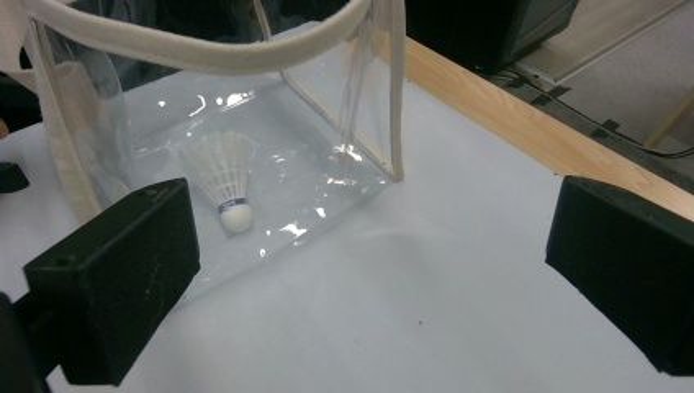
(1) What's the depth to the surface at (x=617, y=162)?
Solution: About 0.377 m
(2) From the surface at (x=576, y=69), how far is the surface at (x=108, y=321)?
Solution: About 2.029 m
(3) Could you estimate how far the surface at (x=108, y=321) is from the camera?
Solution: About 0.058 m
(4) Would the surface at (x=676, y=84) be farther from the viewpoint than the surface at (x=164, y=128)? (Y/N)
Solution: Y
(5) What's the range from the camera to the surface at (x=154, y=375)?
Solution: About 0.238 m
